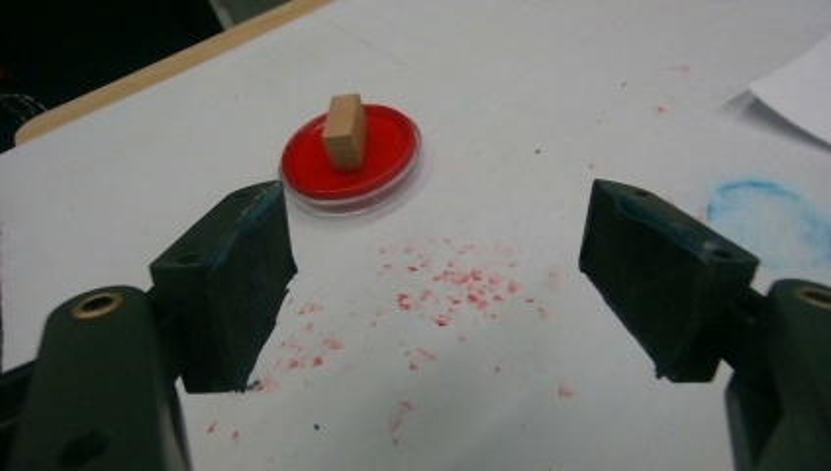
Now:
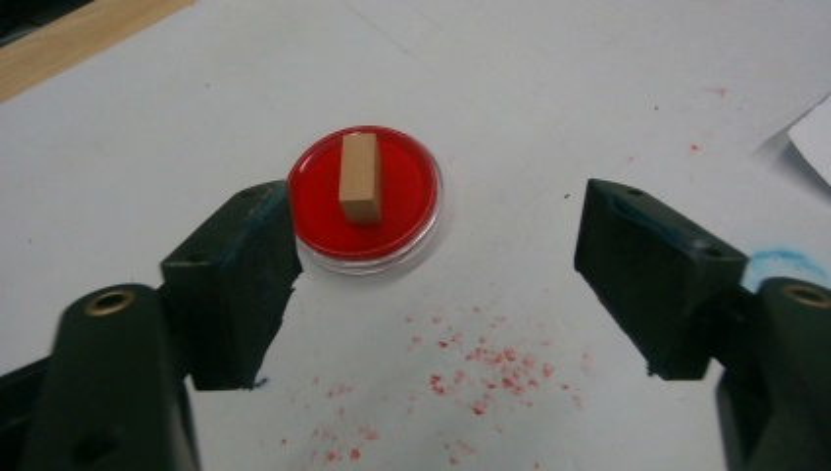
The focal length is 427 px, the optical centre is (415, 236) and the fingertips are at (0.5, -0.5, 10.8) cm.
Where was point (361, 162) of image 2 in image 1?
[345, 111]
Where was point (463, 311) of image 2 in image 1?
[434, 243]
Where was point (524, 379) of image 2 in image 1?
[489, 295]
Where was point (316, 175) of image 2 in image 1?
[309, 136]
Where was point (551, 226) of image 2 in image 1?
[523, 174]
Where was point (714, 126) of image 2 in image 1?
[679, 93]
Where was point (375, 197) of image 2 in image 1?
[356, 142]
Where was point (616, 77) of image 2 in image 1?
[586, 65]
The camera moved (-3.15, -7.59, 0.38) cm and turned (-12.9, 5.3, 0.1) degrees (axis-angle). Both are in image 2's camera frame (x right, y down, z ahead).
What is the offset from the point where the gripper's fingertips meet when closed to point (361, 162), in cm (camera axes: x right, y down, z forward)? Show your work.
In image 1: (345, 111)
Lens distortion: small
With the camera's turn undone = (345, 111) rotated by (12.9, -5.3, -0.1) degrees = (294, -7)
Shift in y = -7 - 162 = -169 px
Pixels from centre = -7 - 236 = -243 px
Depth = (focal length * move down - pixels from centre * move ahead) / shift = (427 * (-7.59) - (-243) * 0.38) / (-169) = (-3240.93 - (-92.34)) / (-169) = -3148.59 / (-169) = 18.6 cm
Right of the camera = (x - centre x) * depth / focal length = (361 - 415) * 18.6 / 427 = -2.4 cm
Down from the camera = (y - centre y) * depth / focal length = (162 - 236) * 18.6 / 427 = -3.2 cm
From the fingertips = (right, down, depth) - fingertips = (-2.4, -3.2, 18.6) - (0.5, -0.5, 10.8) = (-2.9, -2.7, 7.8) cm
Between the fingers? no
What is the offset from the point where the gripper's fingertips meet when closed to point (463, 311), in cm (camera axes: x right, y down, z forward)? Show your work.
In image 1: (434, 243)
Lens distortion: small
With the camera's turn undone = (434, 243) rotated by (12.9, -5.3, -0.1) degrees = (394, 145)
Shift in y = 145 - 311 = -166 px
Pixels from centre = 145 - 236 = -91 px
Depth = (focal length * move down - pixels from centre * move ahead) / shift = (427 * (-7.59) - (-91) * 0.38) / (-166) = (-3240.93 - (-34.58)) / (-166) = -3206.35 / (-166) = 19.3 cm
Right of the camera = (x - centre x) * depth / focal length = (463 - 415) * 19.3 / 427 = 2.2 cm
Down from the camera = (y - centre y) * depth / focal length = (311 - 236) * 19.3 / 427 = 3.4 cm
From the fingertips = (right, down, depth) - fingertips = (2.2, 3.4, 19.3) - (0.5, -0.5, 10.8) = (1.7, 3.9, 8.5) cm
Between the fingers? no
